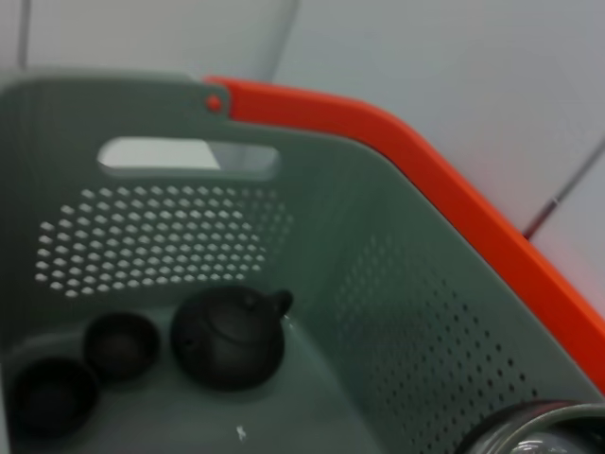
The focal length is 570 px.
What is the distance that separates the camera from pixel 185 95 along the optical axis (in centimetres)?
30.9

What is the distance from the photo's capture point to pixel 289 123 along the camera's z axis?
35.2cm

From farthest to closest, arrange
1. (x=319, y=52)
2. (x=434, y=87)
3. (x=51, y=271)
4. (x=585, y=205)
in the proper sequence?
(x=319, y=52) → (x=434, y=87) → (x=51, y=271) → (x=585, y=205)

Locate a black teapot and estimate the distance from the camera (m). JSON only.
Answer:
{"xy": [228, 335], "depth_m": 0.369}

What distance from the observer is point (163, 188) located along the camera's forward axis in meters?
0.34

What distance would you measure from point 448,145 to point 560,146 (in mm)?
85

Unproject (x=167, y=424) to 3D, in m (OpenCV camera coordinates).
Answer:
(-0.087, 0.120, 0.357)

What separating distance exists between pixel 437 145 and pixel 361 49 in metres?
0.14

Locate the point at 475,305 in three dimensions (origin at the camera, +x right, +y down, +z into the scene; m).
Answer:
(0.096, 0.043, 0.330)

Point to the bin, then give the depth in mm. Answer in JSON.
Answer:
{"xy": [406, 313], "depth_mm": 374}

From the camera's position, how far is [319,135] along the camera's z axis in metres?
0.36

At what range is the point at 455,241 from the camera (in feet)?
1.11

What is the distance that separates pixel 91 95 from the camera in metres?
0.28

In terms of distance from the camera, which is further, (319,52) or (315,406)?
(319,52)

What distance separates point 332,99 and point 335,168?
0.05 m

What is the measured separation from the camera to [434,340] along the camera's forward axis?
35.6cm

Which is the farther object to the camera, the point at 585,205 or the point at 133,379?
the point at 133,379

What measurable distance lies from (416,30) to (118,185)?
0.805ft

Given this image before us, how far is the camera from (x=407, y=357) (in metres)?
0.38
